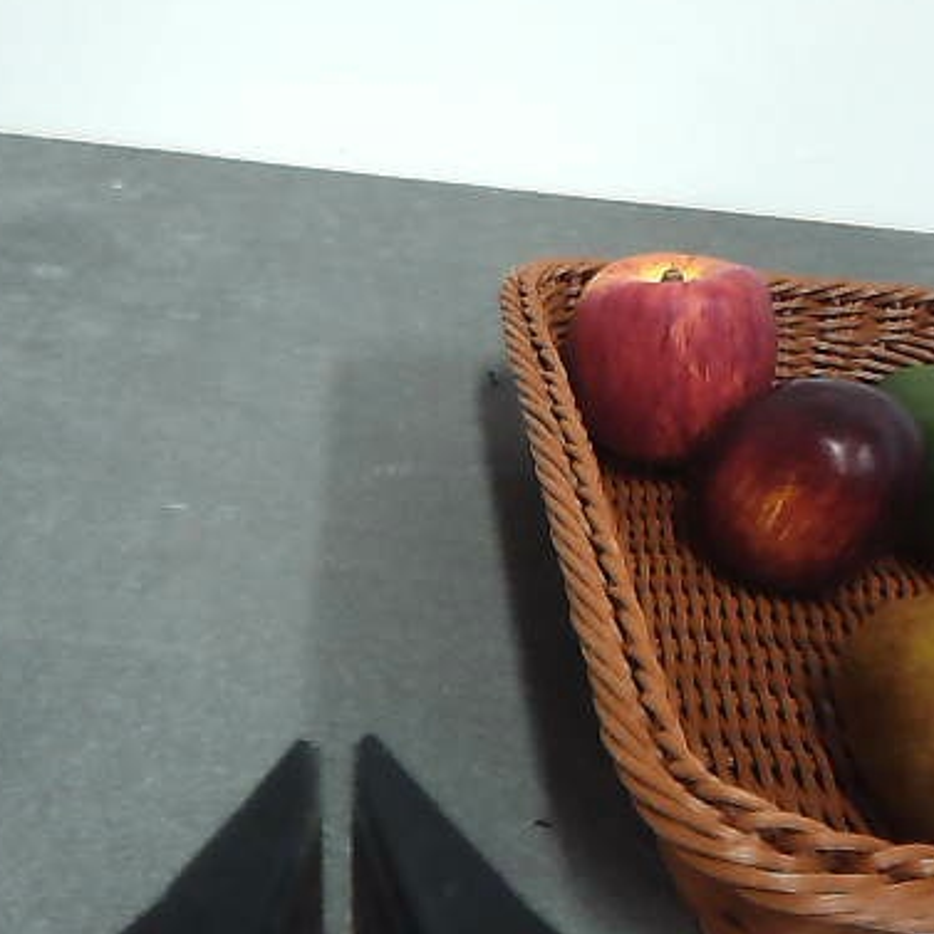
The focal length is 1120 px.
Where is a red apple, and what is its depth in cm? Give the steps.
Position in the image: (675, 328)
Endpoints: (671, 253), (671, 462)
Apparent span = 462 - 253 = 209 px
Real span ~ 7.4 cm
Depth = focal length * real span / apparent span = 1120 * 7.4 / 209 = 39.7 cm
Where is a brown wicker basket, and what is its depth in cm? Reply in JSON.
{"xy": [707, 667], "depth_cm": 31.6}
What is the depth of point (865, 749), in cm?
27.5
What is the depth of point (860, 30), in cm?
65.6
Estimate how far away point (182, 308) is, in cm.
51.6
